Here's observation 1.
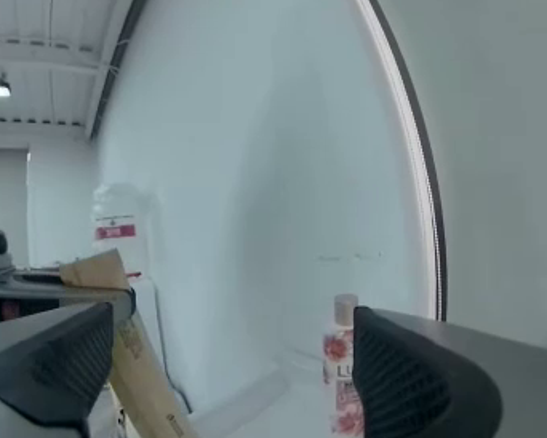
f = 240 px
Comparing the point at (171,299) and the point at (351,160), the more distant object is the point at (171,299).
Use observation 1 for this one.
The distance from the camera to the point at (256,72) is fifty-three centimetres.
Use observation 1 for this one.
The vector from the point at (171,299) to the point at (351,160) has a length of ninety-six centimetres.
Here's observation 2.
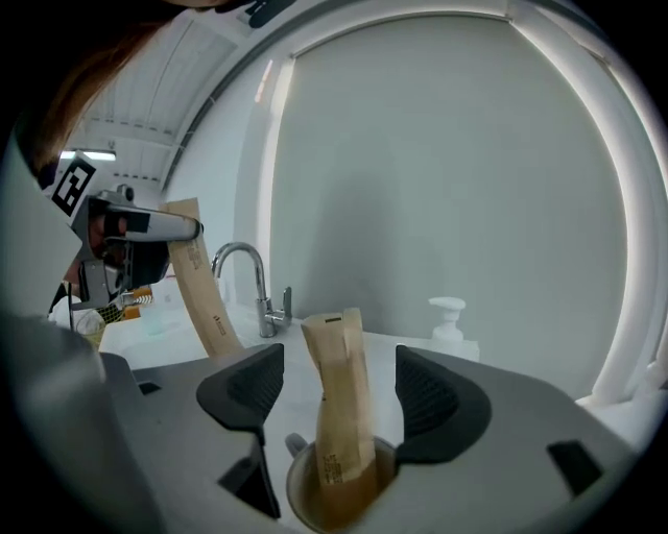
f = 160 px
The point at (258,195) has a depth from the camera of sixty-seven centimetres.
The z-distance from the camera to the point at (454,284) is thirty-nine centimetres.
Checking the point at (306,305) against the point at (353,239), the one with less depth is the point at (353,239).
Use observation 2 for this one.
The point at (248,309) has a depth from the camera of fifty-seven centimetres.
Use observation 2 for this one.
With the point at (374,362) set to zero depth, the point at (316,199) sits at twenty-six centimetres.
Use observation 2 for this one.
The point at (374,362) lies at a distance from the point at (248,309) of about fifty centimetres.
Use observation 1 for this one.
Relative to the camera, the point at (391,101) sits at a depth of thirty-five centimetres.
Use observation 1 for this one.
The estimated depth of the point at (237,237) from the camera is sixty-two centimetres.
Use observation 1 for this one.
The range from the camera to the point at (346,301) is thirty-two centimetres.
